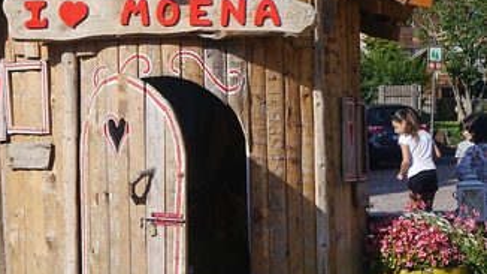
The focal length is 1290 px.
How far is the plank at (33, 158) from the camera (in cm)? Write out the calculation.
Opposite edges: (8, 156), (52, 156)
Real size ≈ 26.2 cm
Size in the image = 52 − 8 = 44 px
Depth = focal length × real size ÷ size in the image = 1290 × 26.2 ÷ 44 = 768.1 cm
